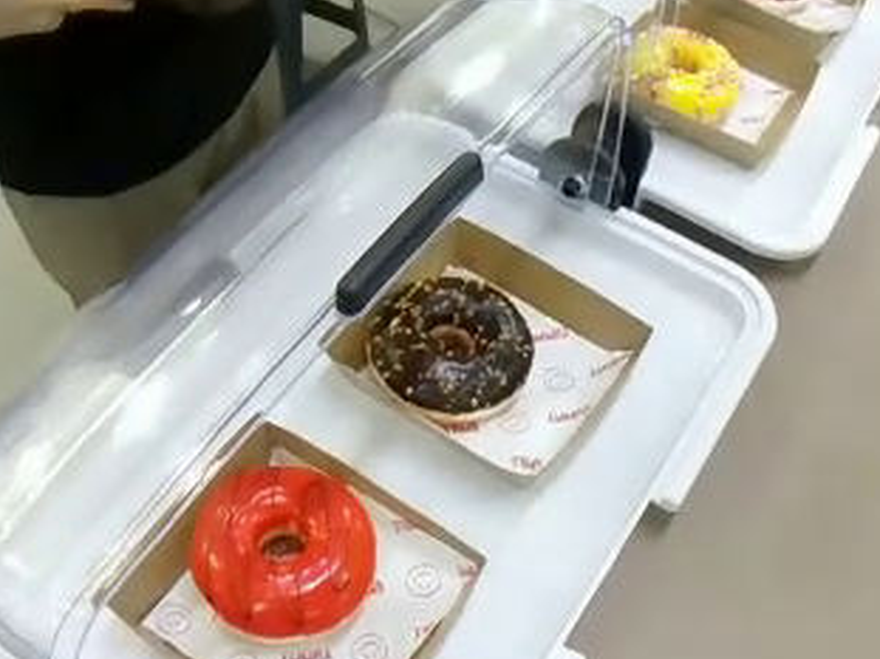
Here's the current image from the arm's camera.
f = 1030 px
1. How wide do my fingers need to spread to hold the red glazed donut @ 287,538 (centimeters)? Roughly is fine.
Around 9cm
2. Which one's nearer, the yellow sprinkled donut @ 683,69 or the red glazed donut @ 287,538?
The red glazed donut
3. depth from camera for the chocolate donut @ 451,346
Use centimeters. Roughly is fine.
Around 57cm
